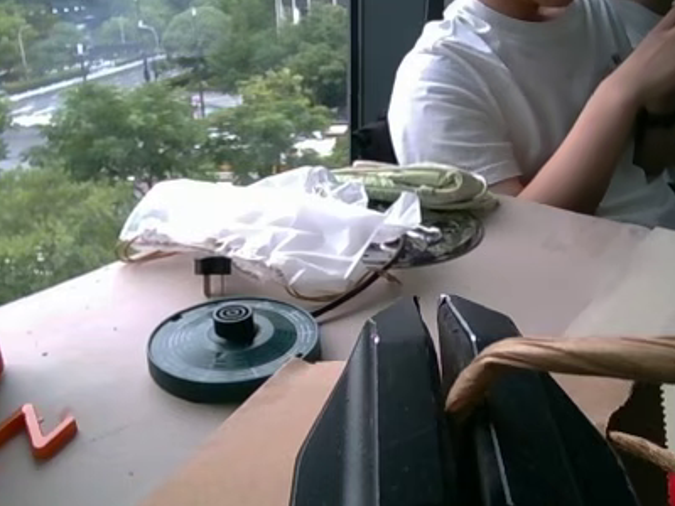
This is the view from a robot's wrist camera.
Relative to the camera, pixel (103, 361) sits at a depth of 45 cm.
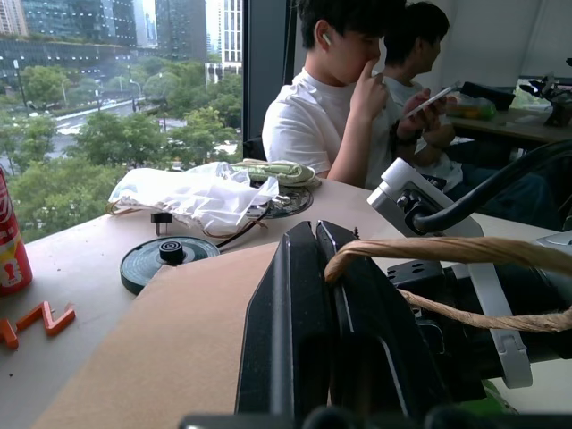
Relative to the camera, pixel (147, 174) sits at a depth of 56 cm.
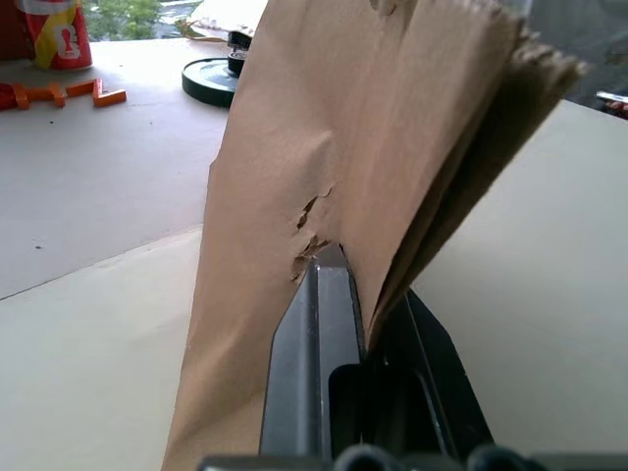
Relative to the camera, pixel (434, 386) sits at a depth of 6 cm.
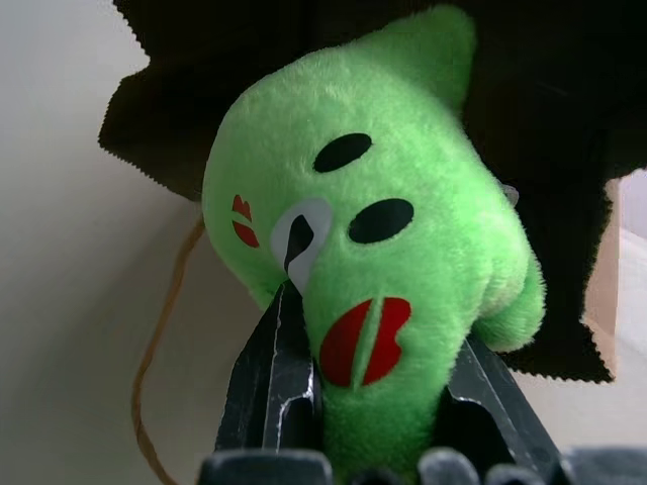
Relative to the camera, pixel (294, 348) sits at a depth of 6 cm.
